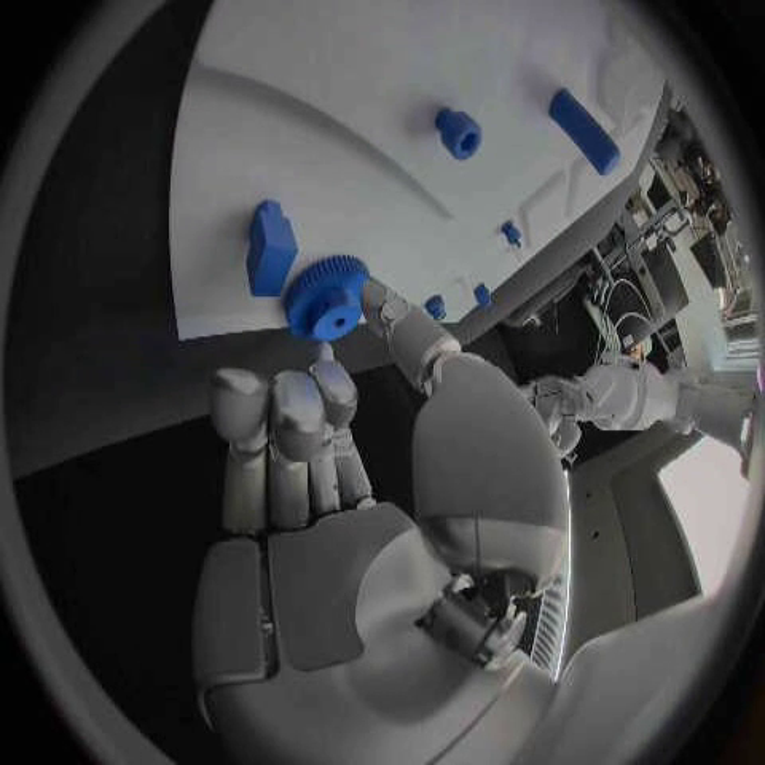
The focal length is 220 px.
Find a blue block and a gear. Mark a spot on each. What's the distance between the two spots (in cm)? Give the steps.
Blue block: at (273, 246), depth ~ 6.0 cm
Gear: at (325, 302), depth ~ 12.3 cm
Offset in the image plane ~ 0.5 cm
Depth offset = 12.3 - 6.0 = 6.3 cm
Distance = sqrt(offset in the image plane**2 + depth offset**2) = sqrt(0.5**2 + 6.3**2) = 6.3 cm
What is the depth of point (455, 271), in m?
0.200
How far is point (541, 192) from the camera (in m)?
0.124
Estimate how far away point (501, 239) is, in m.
0.180
